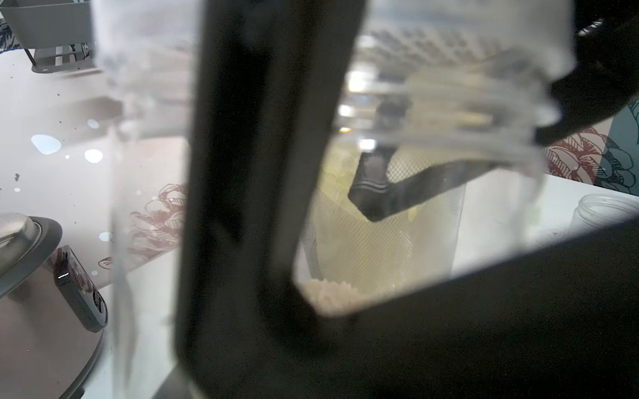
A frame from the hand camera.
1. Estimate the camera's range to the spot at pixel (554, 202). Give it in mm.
About 517 mm from the camera.
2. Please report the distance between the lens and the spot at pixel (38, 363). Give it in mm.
The camera is 276 mm from the spot at pixel (38, 363).
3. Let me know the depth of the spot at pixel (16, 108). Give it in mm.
That's 381 mm.
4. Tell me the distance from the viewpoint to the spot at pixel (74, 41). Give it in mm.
It's about 282 mm away.
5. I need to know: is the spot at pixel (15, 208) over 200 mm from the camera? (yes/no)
yes
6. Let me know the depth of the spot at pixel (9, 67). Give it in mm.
I'd say 363 mm.
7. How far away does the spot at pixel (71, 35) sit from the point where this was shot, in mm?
It's about 278 mm away.
